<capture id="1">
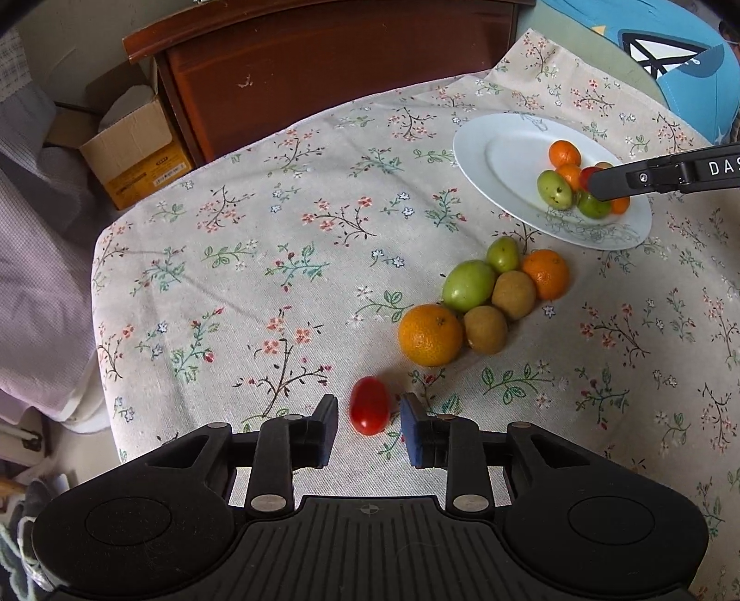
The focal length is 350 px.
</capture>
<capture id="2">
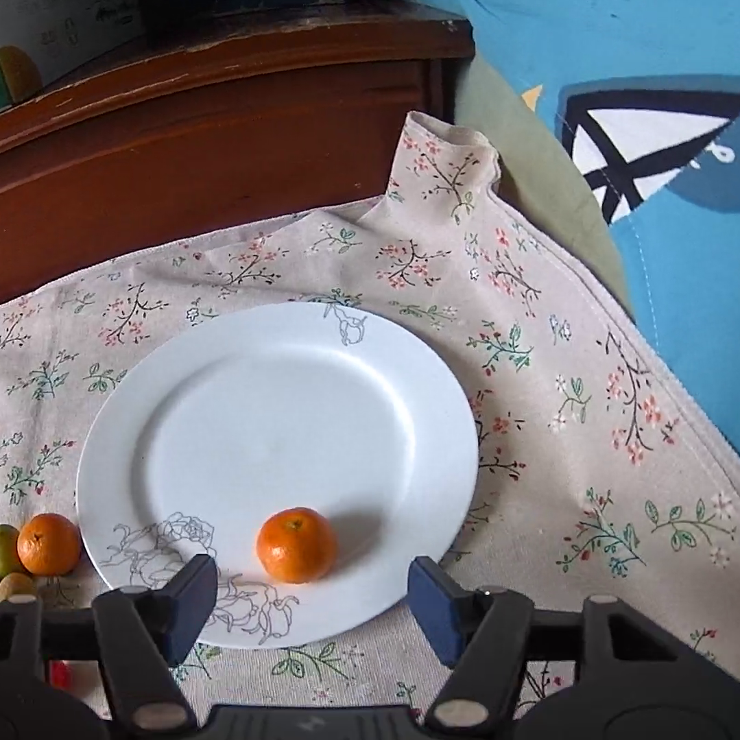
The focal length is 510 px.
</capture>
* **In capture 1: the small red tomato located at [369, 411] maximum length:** 1.2 inches
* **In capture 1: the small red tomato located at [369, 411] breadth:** 0.8 inches
